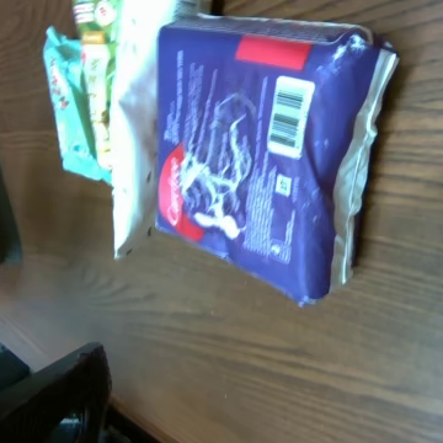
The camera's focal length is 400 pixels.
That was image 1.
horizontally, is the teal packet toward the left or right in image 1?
Left.
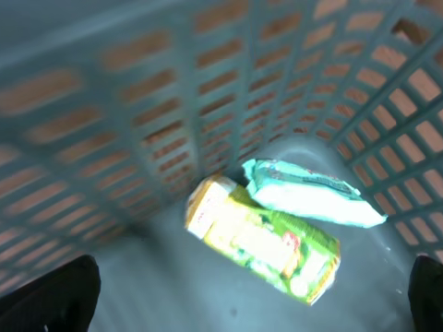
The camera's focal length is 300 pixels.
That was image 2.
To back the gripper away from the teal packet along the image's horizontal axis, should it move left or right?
Left.
